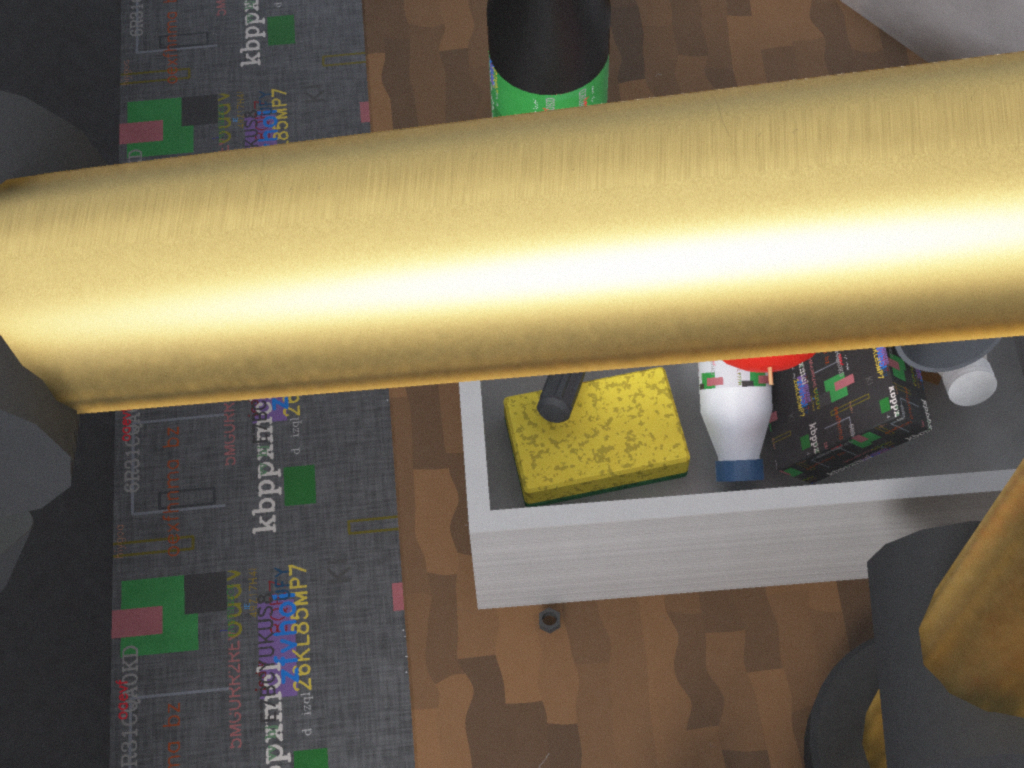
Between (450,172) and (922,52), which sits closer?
(450,172)

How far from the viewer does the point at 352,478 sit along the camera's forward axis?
1856 mm

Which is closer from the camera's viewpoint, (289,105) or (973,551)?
(973,551)

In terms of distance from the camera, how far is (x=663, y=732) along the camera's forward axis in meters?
1.02

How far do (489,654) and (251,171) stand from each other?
22.21 inches

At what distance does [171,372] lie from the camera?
551 millimetres

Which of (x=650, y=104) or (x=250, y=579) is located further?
(x=250, y=579)

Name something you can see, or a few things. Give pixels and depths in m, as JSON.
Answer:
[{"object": "nut", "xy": [549, 613], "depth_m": 1.057}]

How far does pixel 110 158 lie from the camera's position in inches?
79.16

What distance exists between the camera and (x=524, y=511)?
0.96 metres

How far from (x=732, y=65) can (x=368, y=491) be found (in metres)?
0.75

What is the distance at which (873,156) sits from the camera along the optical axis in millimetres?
478

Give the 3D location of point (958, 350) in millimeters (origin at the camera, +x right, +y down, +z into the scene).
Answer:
(267, -20, 1028)

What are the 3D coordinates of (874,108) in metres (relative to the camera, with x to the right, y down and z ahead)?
(0.102, -0.078, 0.485)

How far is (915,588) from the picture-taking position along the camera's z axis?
2.793 ft

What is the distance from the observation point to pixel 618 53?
1.27 metres

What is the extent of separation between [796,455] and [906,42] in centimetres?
36.8

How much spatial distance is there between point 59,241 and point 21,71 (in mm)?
1148
